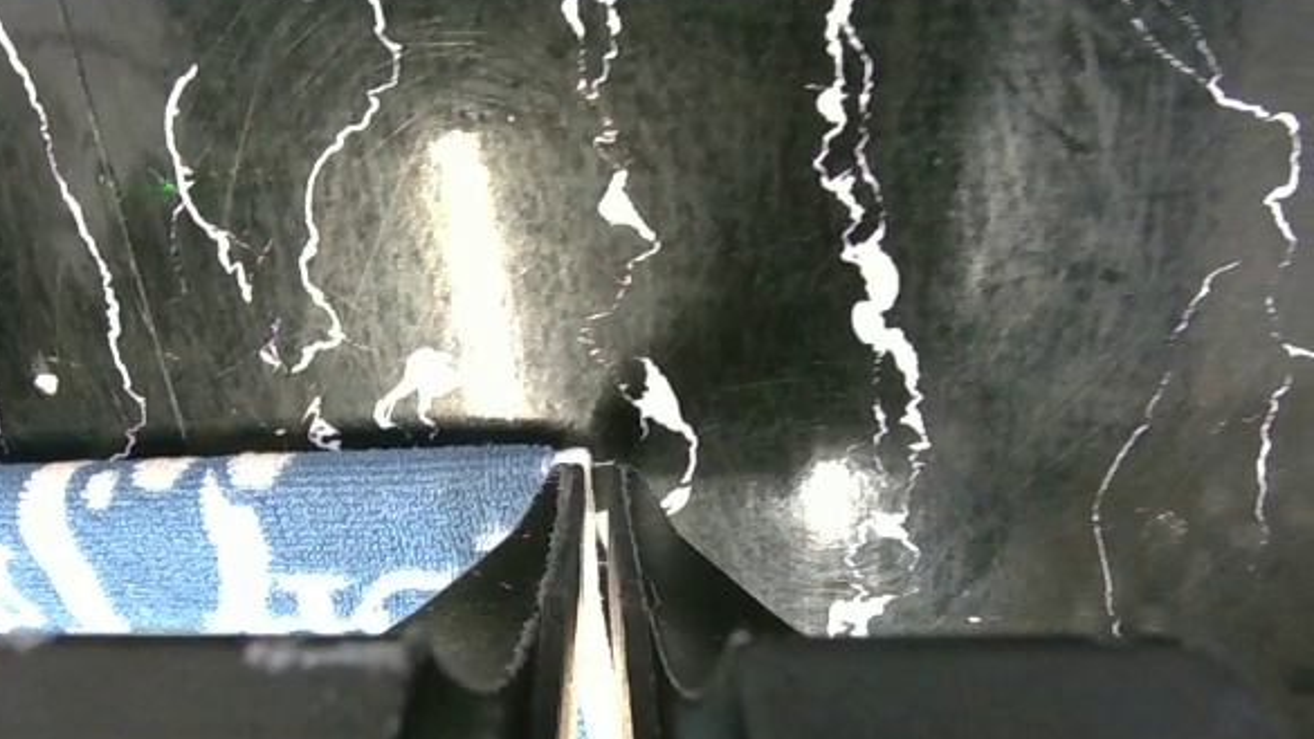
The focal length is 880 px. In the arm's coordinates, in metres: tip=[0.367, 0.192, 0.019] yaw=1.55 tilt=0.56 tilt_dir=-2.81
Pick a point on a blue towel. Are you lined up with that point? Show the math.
Blue towel: pixel (252, 542)
Going straight down, the gripper lands at: (593, 488)
Gap right in the picture ≈ -0.063 m
Gap up in the picture ≈ -0.014 m
Picture right, in the arm's axes = (cos(yaw), sin(yaw)) = (cos(1.55), sin(1.55)) = (0.021, 1.000)
Picture up, in the arm's axes = (-sin(yaw), cos(yaw)) = (-1.000, 0.021)
Move = gap right × picture right + gap up × picture up = -0.063 × (0.021, 1.000) + (-0.014) × (-1.000, 0.021) = (0.013, -0.063) m
New position = tip + move = (0.367, 0.192) + (0.013, -0.063) = (0.380, 0.129) m
Length of the move = √(0.013² + (-0.063)²) = 0.064 m
Lined up (within 0.02 m)? 0.064 ≥ 0.02, so no
